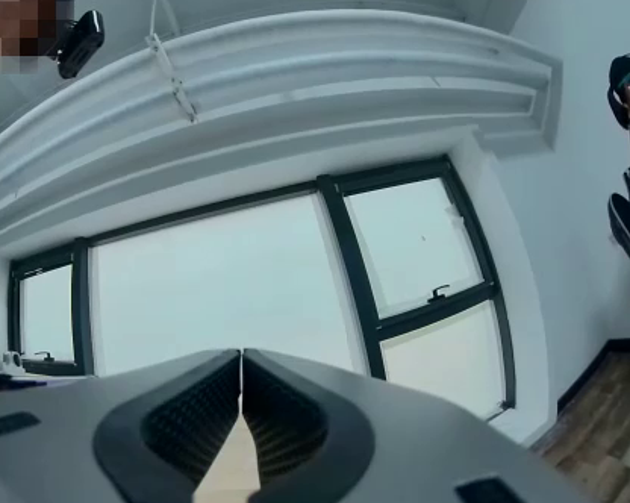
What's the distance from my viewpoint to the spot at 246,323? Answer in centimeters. 115.7 centimeters.
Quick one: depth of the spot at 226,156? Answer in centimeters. 99.9 centimeters.
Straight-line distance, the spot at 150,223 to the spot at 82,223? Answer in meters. 0.430 meters.
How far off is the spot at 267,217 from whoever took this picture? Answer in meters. 1.322 meters.
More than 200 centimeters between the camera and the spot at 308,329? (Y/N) N.
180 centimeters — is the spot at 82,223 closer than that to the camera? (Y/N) Y.
